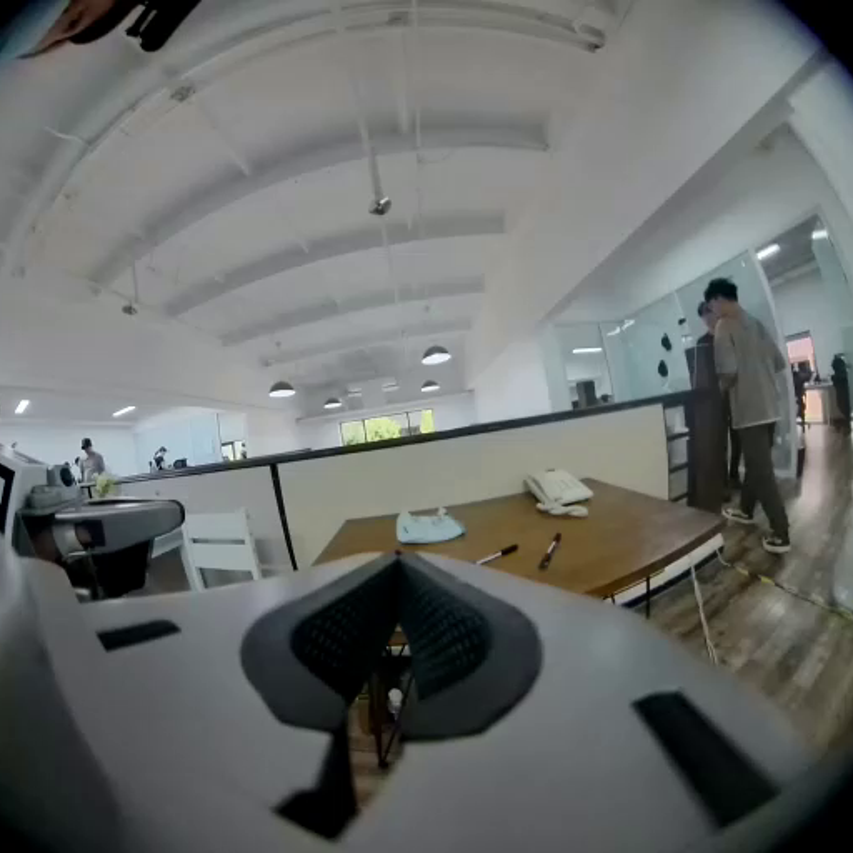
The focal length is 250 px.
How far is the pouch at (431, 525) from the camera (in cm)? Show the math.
Actual size ≈ 17.5 cm
Edges: (396, 528), (458, 523)
Apparent size = sqrt((458 - 396)^2 + (528 - 523)^2) = 62 px
Depth = focal length * actual size / apparent size = 250 * 17.5 / 62 = 70.6 cm
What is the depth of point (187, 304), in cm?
300.8
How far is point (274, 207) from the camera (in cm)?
216.3
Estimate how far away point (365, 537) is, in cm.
73.3
